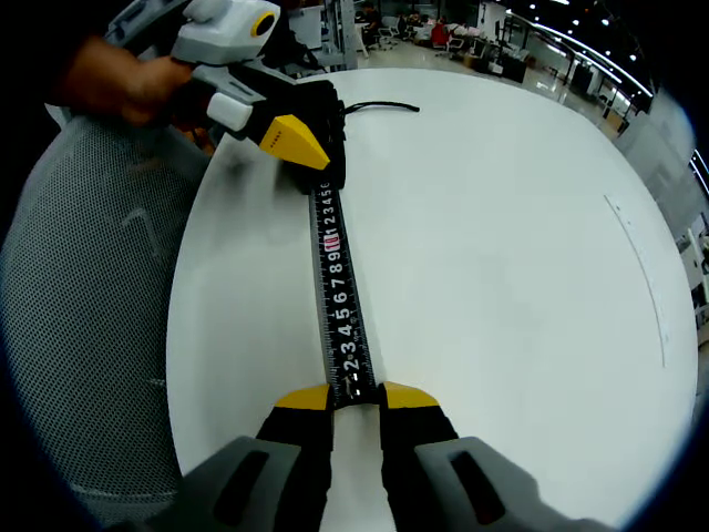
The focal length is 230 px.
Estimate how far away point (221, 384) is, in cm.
12.9
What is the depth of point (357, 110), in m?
0.27
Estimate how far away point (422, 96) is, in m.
0.29
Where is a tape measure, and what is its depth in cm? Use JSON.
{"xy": [346, 349], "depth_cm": 12.2}
